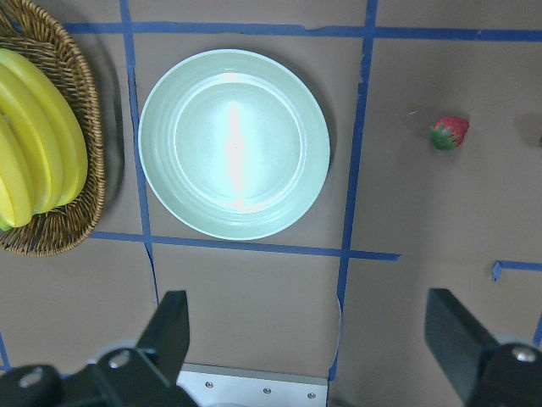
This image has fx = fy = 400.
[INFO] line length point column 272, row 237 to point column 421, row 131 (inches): 7.8
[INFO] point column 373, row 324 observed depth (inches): 19.3
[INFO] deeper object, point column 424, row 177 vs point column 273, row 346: point column 273, row 346
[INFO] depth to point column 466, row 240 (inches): 17.2
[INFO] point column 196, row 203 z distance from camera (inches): 17.3
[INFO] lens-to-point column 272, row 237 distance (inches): 18.2
